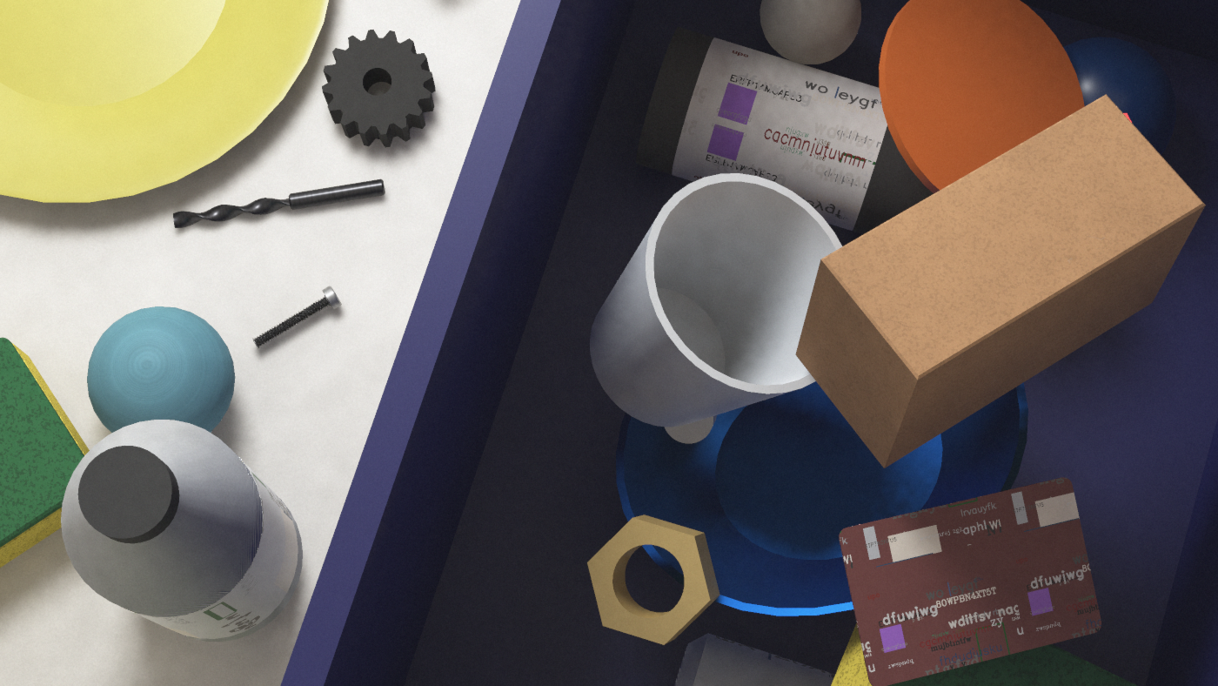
- Depth reading at the card at (969, 581)?
- 758 millimeters
- Distance from the box at (994, 279) to the bottle at (181, 532)?
- 277 millimeters
- Find the real distance, not the image one, between the coaster at (970, 84) and the card at (969, 581).
- 198 millimeters
